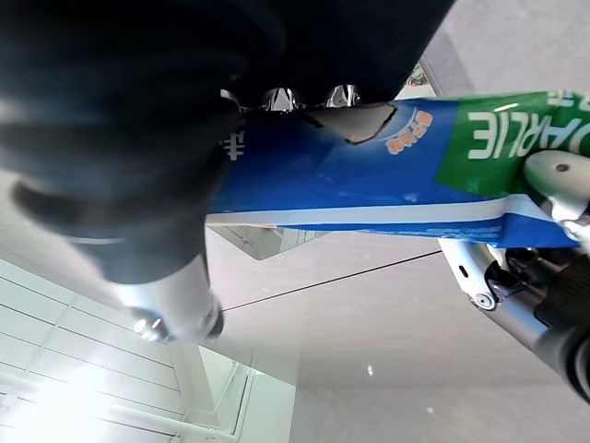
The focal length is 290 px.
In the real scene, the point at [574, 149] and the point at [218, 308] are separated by 14.1 cm, point to point.
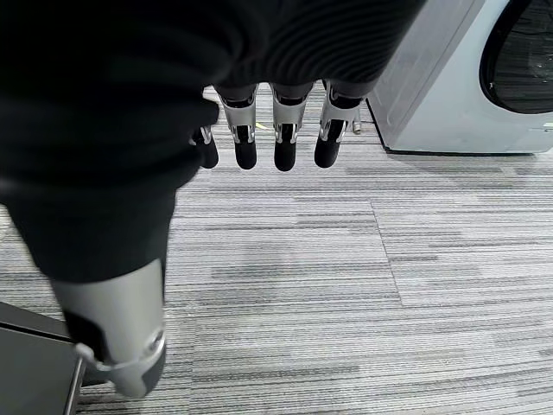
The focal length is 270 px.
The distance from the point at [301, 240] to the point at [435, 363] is 36.0 cm.
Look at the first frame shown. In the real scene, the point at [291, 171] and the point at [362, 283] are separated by 80.0 cm, point to point.
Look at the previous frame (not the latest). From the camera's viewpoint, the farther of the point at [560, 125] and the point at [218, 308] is the point at [218, 308].
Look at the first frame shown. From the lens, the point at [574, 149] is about 8.5 cm away.
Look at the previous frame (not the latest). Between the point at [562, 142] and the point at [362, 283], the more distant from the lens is the point at [362, 283].
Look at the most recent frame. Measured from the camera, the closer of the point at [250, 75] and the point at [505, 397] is the point at [250, 75].
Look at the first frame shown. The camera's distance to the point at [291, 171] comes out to 8.7 cm.
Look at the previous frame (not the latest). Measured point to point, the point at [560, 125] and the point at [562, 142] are 0.5 cm apart.
